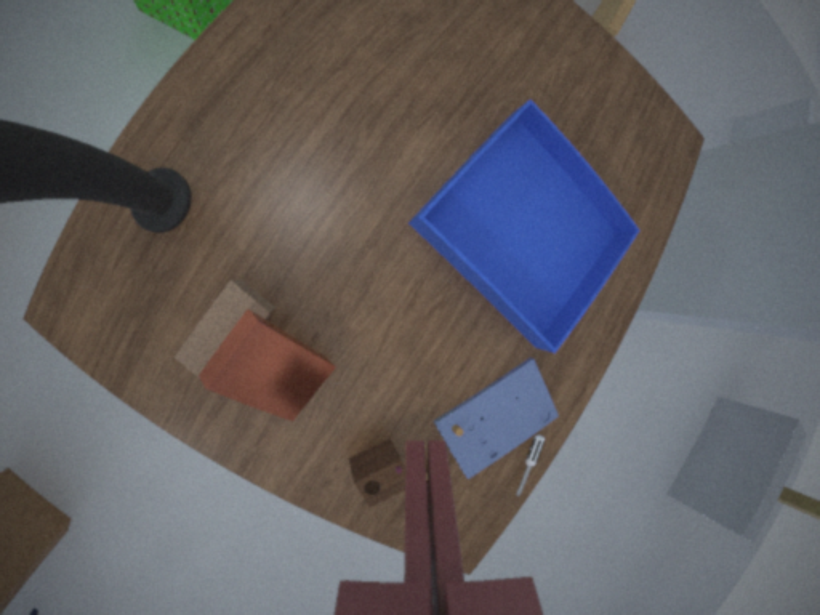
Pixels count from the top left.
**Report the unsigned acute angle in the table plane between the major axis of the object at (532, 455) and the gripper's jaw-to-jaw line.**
~73 degrees

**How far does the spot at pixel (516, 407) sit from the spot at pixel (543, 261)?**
~23.3 centimeters

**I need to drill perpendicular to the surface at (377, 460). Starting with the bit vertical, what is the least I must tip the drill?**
~90 degrees

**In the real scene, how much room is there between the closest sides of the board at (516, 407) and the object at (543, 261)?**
~1.8 centimeters

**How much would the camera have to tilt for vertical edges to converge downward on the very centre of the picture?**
~14 degrees

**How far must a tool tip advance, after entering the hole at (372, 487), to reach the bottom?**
~1.5 centimeters

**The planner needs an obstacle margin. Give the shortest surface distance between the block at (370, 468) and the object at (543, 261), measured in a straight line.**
~24.9 centimeters

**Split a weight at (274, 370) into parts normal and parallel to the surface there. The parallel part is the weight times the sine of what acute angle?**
~42 degrees

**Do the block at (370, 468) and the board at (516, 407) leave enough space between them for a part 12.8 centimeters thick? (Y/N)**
N

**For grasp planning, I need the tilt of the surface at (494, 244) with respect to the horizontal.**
~0 degrees

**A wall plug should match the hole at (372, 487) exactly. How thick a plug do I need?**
~2.3 centimeters

